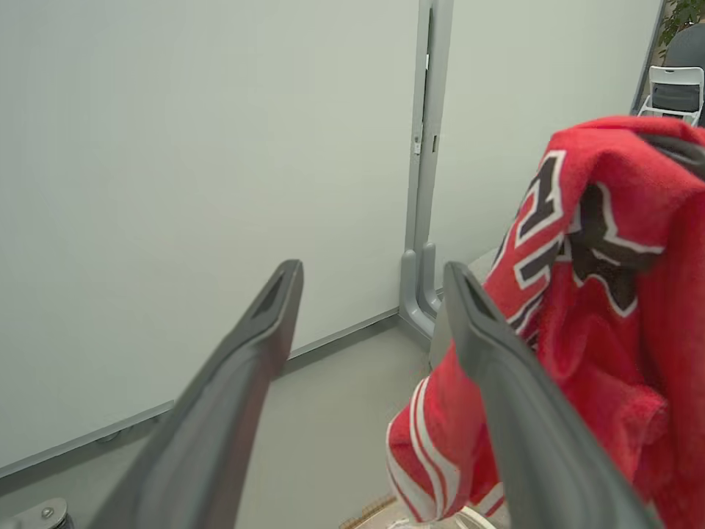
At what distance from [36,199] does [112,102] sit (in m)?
0.167

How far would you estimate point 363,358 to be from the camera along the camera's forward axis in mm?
897

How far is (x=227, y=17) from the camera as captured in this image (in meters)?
0.505

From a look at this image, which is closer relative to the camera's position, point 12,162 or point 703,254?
point 703,254

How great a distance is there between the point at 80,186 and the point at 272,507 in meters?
0.580

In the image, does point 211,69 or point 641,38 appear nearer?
point 211,69

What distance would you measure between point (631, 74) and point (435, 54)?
0.822m

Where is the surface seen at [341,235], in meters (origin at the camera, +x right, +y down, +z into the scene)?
(-0.021, -0.063, 0.769)

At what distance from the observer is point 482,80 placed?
79.0 cm

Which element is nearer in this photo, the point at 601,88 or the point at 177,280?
the point at 177,280

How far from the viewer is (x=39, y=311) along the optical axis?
0.527 m

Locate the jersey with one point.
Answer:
(612, 308)

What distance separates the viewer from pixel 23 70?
41.5cm

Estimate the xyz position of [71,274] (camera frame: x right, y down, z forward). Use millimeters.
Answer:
(-421, 14, 532)

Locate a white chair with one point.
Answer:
[673, 92]

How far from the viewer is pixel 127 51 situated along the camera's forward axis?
46.2 cm

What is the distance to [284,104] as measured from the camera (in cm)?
60.1

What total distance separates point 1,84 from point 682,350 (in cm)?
64.7

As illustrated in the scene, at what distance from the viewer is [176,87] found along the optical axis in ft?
1.674
